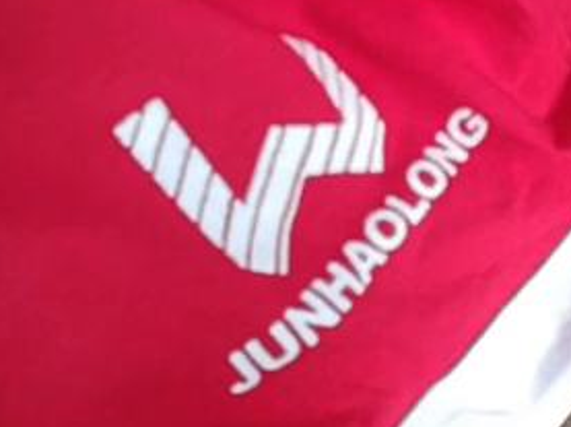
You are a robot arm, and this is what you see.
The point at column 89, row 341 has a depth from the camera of 89 mm.
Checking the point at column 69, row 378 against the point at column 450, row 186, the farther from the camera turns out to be the point at column 450, row 186.
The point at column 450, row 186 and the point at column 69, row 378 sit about 64 mm from each other.
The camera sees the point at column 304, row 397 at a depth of 99 mm.
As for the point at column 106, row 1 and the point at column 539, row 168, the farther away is the point at column 539, row 168.
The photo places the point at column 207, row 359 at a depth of 95 mm.
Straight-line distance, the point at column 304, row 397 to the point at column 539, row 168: 55 mm.
